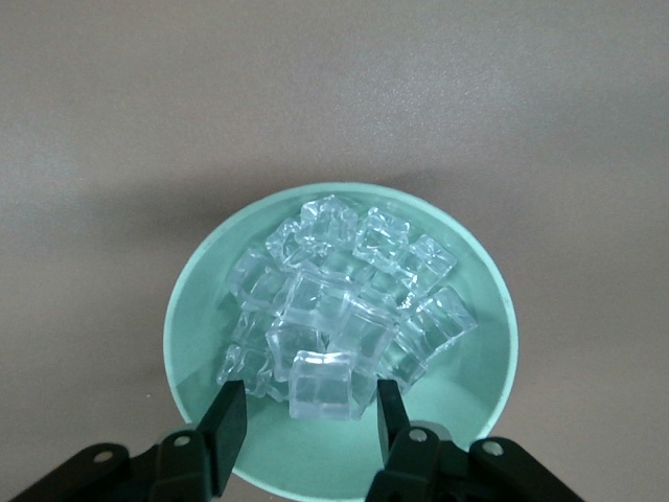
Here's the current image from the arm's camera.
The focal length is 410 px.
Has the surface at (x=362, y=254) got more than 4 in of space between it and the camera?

Yes

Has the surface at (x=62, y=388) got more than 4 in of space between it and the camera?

Yes

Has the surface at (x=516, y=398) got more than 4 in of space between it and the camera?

Yes

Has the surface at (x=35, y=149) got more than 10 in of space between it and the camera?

No

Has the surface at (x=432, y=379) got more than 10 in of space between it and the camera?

No

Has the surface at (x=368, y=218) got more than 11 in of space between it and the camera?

No

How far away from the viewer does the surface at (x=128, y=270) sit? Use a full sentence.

From the lens, the surface at (x=128, y=270) is about 8.0 in away.

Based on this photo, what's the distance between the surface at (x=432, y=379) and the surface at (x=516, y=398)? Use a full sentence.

The distance separating the surface at (x=432, y=379) and the surface at (x=516, y=398) is roughly 2.6 in.

